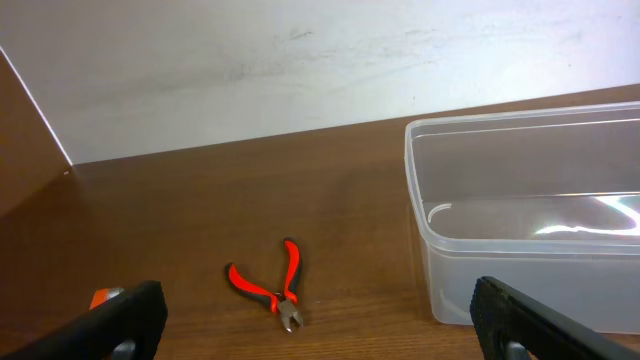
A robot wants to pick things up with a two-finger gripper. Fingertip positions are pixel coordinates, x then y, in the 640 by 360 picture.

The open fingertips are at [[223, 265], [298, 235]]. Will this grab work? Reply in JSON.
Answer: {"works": false, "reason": "slips"}

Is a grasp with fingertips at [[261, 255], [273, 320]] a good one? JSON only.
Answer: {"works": false, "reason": "slips"}

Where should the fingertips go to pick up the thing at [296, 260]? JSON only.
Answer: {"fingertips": [[223, 294], [309, 274]]}

